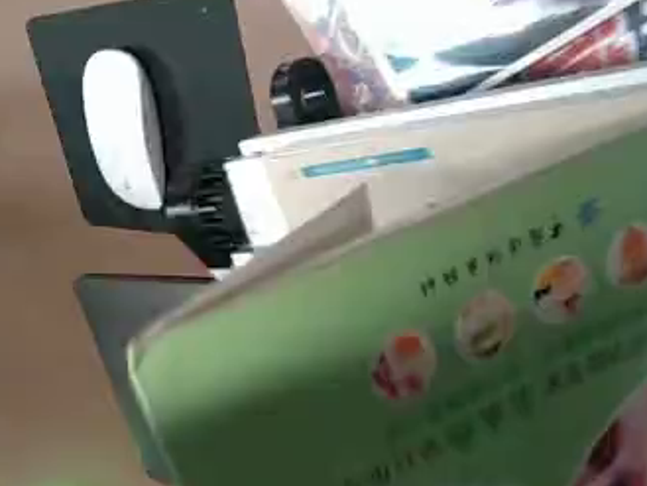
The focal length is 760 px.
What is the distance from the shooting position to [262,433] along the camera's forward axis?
0.139m

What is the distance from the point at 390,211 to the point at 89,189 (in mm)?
390

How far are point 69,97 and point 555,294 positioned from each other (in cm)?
48.2

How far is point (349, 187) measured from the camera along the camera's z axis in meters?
0.279

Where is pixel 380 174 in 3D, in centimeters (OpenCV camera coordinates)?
(2.0, -2.4, 26.9)

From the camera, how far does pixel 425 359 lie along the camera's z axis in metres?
0.155

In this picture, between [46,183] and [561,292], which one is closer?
[561,292]

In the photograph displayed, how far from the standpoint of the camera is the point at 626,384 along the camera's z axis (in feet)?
0.618

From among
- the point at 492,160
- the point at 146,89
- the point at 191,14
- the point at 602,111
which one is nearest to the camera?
the point at 602,111

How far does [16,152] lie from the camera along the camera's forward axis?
64.2 centimetres

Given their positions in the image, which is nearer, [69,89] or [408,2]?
[408,2]

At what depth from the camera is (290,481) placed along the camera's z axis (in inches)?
5.63

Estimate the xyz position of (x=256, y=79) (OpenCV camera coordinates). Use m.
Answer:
(-0.040, -0.096, 0.458)

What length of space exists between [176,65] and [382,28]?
0.186 metres

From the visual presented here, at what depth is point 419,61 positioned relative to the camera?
353 mm

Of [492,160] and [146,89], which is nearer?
[492,160]

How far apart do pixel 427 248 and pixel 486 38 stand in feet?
0.707

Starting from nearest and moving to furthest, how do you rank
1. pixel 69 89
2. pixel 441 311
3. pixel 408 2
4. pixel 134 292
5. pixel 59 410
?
pixel 441 311, pixel 408 2, pixel 69 89, pixel 134 292, pixel 59 410

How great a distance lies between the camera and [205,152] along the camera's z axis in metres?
0.508

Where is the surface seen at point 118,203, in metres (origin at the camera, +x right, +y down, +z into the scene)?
(-0.158, -0.030, 0.583)

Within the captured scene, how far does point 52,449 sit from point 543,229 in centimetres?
80.2

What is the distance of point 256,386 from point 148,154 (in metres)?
0.403

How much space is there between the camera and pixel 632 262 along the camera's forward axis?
18.2cm
